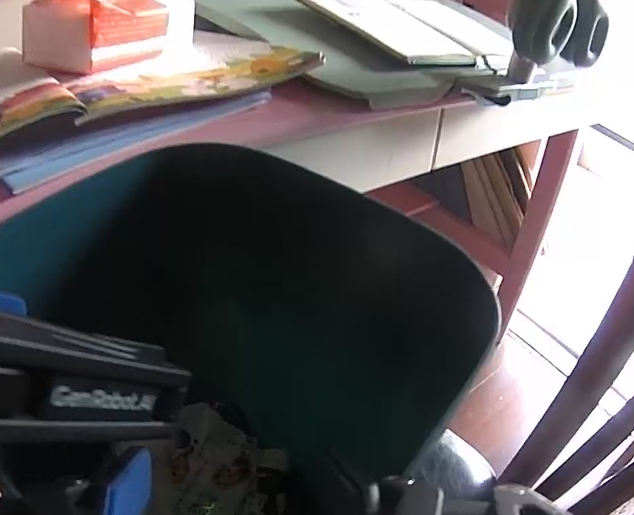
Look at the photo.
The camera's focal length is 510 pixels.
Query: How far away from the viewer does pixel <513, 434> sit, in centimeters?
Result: 108.5 centimeters
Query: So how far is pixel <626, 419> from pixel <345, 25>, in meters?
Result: 0.429 meters
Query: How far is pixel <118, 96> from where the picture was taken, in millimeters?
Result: 313 millimeters
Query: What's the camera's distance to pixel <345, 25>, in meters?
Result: 0.482 meters
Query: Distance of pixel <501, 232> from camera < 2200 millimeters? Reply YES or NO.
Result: YES
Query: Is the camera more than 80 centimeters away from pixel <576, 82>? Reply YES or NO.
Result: NO
